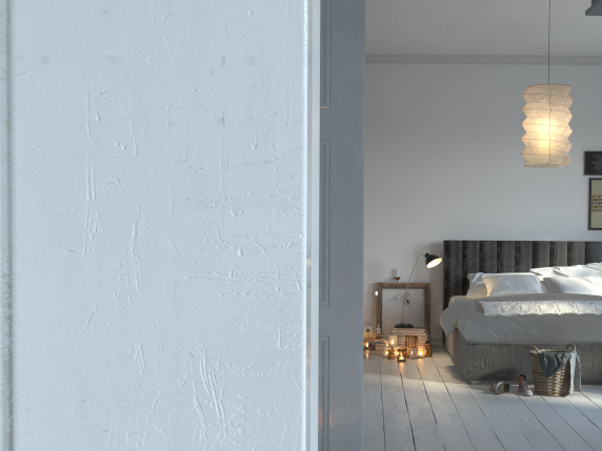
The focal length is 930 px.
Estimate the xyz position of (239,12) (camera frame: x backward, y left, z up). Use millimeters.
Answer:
(-390, 25, 88)

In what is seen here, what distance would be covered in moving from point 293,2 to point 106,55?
8 centimetres

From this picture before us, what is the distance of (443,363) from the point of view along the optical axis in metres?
7.95

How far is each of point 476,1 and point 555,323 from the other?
2428 millimetres

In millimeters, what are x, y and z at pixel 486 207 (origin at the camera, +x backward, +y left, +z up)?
(-8967, -1803, 174)

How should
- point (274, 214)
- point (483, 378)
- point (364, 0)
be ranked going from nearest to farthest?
point (274, 214) < point (364, 0) < point (483, 378)

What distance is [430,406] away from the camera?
19.8ft

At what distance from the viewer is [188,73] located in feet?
1.29

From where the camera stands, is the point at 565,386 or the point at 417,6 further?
the point at 417,6

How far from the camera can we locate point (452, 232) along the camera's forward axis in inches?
354

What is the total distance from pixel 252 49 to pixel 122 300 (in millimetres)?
117

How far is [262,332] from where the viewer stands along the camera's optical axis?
39 centimetres

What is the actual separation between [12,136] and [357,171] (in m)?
3.02

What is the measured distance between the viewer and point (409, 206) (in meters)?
9.02

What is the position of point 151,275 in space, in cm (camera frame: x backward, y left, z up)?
(-39, 6, -2)

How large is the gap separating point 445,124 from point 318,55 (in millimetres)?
8493

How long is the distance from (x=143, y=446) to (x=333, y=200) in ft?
9.91

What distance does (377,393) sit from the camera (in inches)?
255

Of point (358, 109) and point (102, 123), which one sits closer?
point (102, 123)

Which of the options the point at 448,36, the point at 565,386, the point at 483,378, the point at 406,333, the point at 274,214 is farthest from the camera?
the point at 406,333

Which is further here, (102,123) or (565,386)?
(565,386)

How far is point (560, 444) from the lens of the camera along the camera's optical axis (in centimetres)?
493

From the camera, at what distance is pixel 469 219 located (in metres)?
8.98
